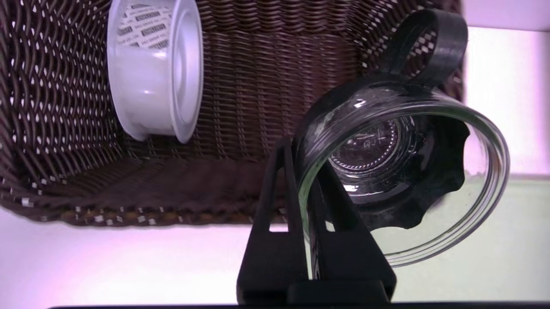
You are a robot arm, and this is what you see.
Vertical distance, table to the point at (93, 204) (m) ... 0.101
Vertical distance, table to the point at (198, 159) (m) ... 0.015
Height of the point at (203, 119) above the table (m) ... 0.016
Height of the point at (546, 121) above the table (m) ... 0.000
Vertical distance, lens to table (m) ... 0.275
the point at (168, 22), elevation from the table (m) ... 0.117
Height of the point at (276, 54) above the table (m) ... 0.017
